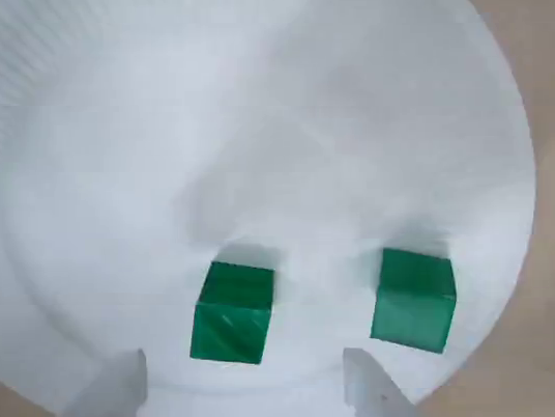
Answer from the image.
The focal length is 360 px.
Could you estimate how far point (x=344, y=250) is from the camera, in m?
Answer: 0.127
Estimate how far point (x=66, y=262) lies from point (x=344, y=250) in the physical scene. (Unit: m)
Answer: 0.099
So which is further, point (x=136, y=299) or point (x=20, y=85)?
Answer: point (x=136, y=299)
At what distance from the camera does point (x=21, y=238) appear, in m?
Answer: 0.118
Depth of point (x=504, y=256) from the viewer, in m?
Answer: 0.129
